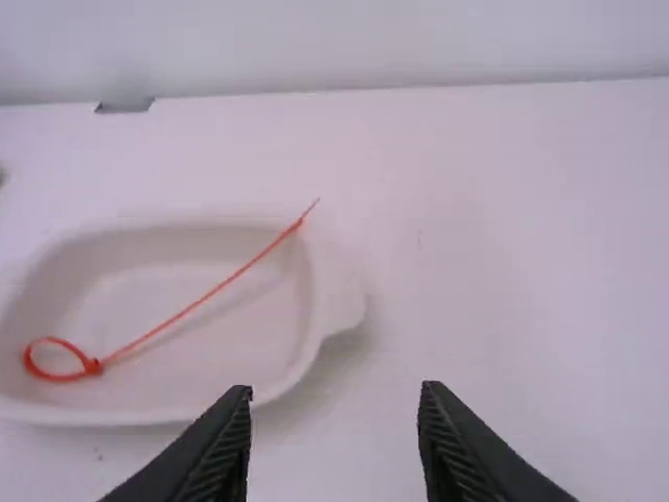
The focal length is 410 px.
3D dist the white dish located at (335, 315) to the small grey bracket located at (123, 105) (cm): 42.5
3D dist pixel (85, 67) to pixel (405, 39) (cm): 38.5
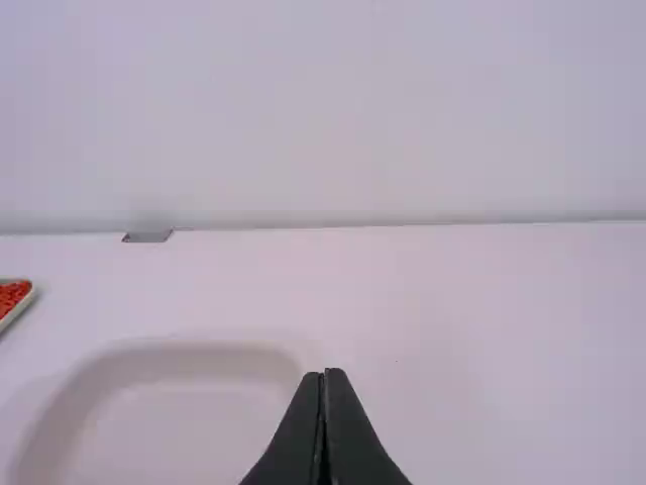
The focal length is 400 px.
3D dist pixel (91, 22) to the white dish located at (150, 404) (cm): 44.1
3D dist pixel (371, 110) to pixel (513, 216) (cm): 27.4
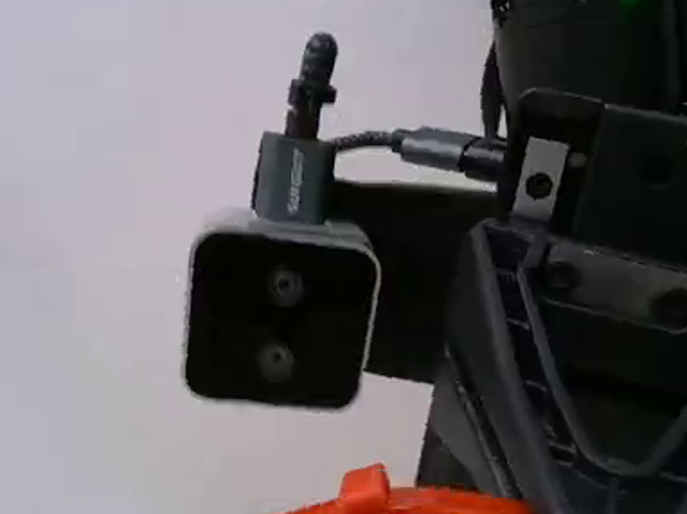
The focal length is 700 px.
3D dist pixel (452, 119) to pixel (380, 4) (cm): 15.4
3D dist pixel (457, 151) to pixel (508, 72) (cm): 4.5
